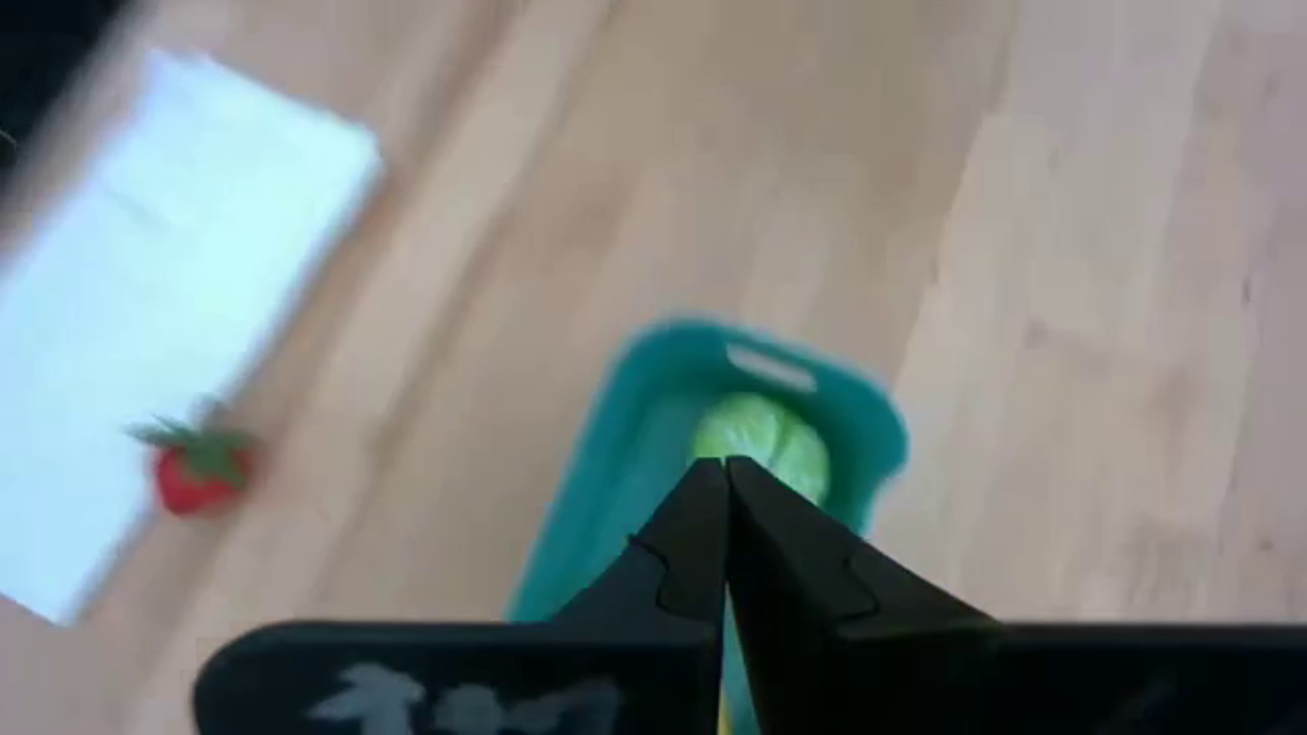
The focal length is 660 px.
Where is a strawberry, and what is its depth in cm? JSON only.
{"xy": [201, 460], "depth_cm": 25.1}
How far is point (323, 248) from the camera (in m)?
0.298
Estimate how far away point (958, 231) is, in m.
0.306
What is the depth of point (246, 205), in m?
0.301
